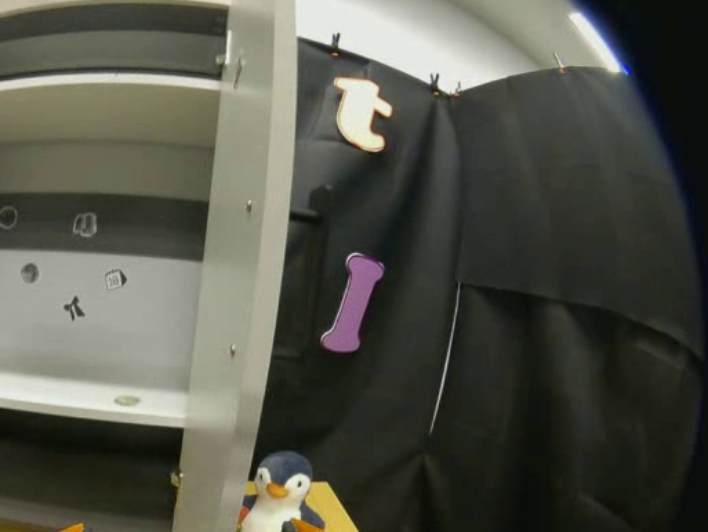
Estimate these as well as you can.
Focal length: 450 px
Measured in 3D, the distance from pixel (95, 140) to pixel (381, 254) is 843 millimeters.
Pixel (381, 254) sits 1302 millimeters from the camera.
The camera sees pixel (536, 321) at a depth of 1161 millimeters.
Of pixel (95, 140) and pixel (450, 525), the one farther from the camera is pixel (450, 525).
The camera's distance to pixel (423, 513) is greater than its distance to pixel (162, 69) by 596 millimeters.
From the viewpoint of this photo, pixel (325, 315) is 1210 millimeters away.
